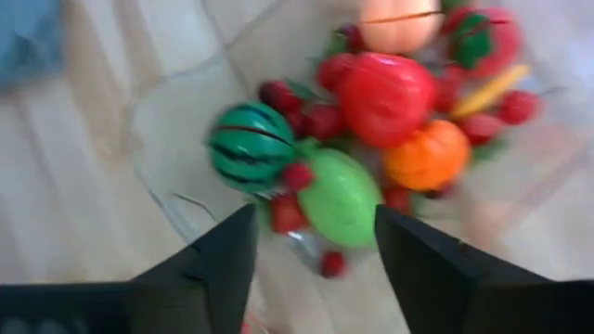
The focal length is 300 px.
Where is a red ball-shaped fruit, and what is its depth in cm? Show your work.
Pixel: (332, 265)
Edge pixels: (333, 251), (333, 277)
Apparent size = 277 - 251 = 26 px
Real size ≈ 1.9 cm
Depth = focal length × real size / apparent size = 300 × 1.9 / 26 = 21.9 cm
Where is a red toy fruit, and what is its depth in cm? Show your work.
Pixel: (481, 125)
Edge pixels: (474, 115), (491, 139)
Apparent size = √((491 - 474)² + (139 - 115)²) = 29 px
Real size ≈ 2.0 cm
Depth = focal length × real size / apparent size = 300 × 2.0 / 29 = 20.7 cm
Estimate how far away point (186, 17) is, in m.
0.270
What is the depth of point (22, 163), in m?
0.274
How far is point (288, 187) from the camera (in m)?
0.204
